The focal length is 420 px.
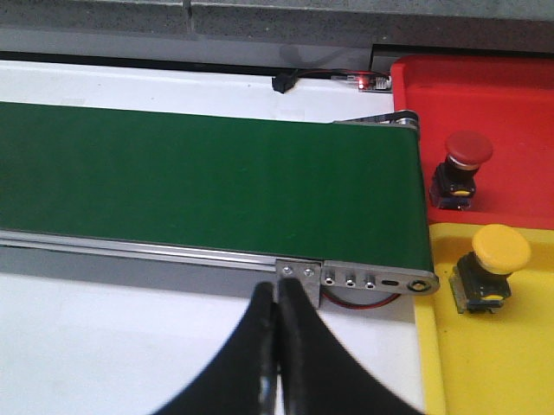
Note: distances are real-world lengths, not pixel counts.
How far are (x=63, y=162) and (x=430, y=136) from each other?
368 millimetres

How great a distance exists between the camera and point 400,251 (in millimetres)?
297

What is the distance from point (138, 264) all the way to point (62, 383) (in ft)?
0.346

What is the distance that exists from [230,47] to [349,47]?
148 mm

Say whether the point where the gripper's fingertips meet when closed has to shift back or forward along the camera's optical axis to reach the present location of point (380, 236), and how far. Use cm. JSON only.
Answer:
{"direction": "forward", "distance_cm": 18.9}

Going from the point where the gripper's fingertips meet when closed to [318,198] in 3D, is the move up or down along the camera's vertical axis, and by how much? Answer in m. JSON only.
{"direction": "up", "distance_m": 0.032}

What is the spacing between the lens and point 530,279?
35.4 cm

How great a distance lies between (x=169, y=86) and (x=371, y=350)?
400mm

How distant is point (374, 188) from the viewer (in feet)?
1.098

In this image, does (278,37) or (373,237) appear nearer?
(373,237)

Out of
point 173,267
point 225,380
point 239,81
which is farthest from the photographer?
point 239,81

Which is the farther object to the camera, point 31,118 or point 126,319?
point 31,118

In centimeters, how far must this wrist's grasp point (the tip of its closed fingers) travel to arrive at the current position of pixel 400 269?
18.9

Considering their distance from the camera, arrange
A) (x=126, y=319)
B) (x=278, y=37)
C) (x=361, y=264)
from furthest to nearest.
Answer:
(x=278, y=37) > (x=126, y=319) > (x=361, y=264)

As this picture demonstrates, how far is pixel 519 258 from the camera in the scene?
0.282 m

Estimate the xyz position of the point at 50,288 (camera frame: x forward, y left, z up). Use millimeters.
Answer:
(364, 195, -77)

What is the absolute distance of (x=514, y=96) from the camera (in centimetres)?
50.4

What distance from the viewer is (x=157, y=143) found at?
1.233ft

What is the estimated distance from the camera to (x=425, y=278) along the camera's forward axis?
0.936 feet

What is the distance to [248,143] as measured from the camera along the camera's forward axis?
0.372m

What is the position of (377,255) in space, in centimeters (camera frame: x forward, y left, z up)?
(29.6, -6.8, -4.0)

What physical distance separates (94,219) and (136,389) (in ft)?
0.427

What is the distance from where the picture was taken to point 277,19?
0.486 metres

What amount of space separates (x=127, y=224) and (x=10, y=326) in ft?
0.437

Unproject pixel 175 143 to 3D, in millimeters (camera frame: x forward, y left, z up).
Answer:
(375, 92, 48)

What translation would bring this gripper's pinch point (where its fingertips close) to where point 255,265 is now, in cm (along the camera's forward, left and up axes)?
(19.3, 1.8, -1.8)
